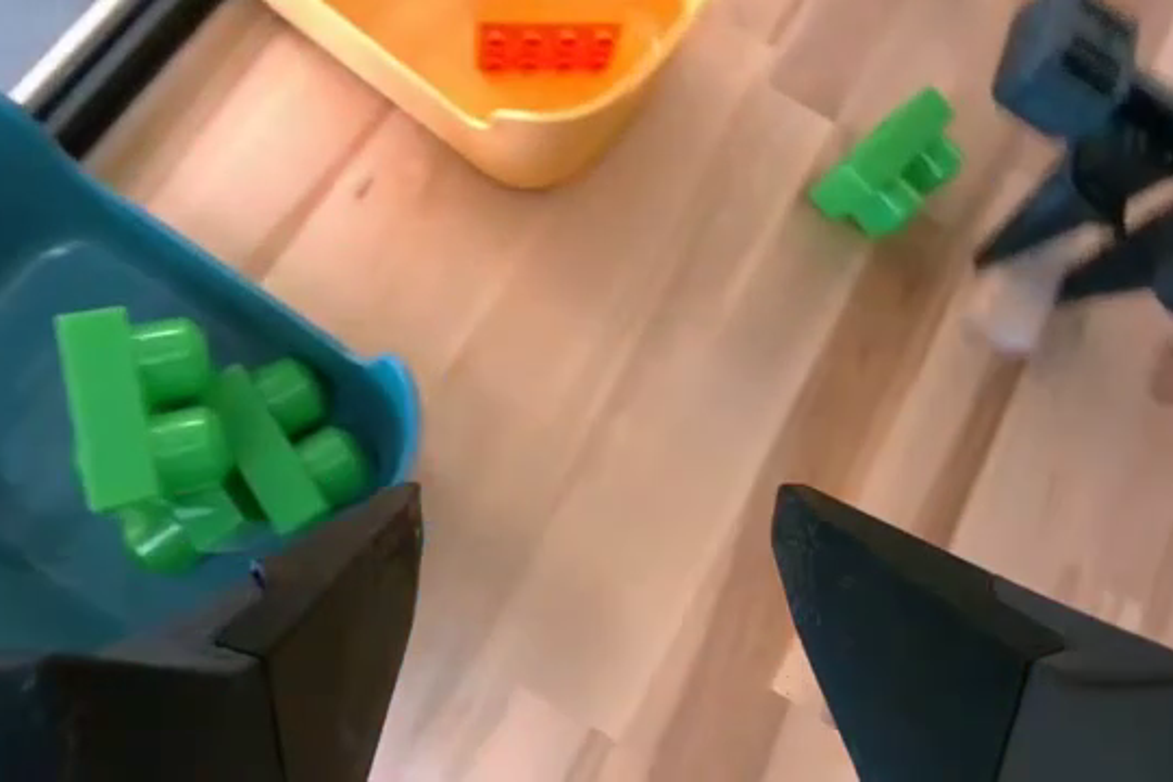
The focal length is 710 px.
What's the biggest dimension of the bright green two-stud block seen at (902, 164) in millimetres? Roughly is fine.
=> 65 millimeters, roughly.
